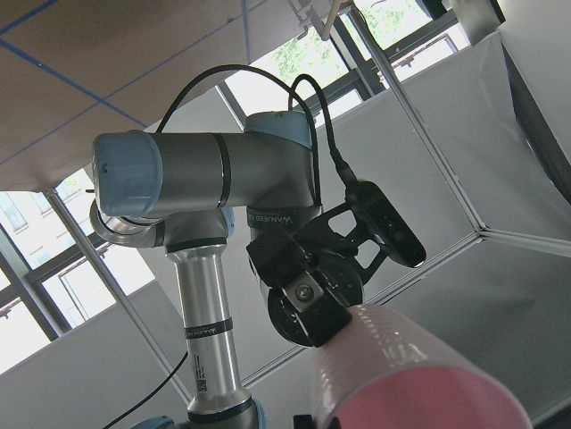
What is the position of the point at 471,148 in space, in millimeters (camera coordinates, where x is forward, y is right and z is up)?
(2860, 1279, 469)

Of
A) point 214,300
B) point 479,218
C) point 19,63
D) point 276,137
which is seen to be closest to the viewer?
point 276,137

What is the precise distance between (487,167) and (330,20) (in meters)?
2.45

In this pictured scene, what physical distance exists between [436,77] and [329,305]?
2.94 metres

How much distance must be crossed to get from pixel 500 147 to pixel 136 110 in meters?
2.57

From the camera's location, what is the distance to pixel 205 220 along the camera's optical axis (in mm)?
630

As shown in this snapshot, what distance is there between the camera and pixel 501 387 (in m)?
0.15

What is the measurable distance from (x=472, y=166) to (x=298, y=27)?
201.0 cm

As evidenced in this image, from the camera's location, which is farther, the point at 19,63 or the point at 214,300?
the point at 19,63

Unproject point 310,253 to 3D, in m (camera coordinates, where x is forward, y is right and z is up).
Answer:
(0.340, 0.020, -0.030)

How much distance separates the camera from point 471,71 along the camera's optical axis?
281.1 centimetres

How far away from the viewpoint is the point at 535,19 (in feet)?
7.76

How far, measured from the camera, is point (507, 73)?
282.4cm

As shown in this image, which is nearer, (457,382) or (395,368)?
(395,368)

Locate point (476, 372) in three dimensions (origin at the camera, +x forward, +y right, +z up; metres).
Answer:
(0.149, 0.069, -0.056)

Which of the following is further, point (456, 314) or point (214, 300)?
point (456, 314)

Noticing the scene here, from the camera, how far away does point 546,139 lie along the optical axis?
2.82m

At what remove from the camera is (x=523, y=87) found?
278.3 cm

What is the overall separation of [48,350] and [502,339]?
3005 millimetres

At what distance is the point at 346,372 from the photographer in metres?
0.14

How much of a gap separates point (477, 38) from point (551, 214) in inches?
89.46

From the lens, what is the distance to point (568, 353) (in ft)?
9.37

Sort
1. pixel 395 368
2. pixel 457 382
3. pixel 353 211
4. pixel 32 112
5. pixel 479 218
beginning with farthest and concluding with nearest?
pixel 479 218, pixel 32 112, pixel 353 211, pixel 457 382, pixel 395 368
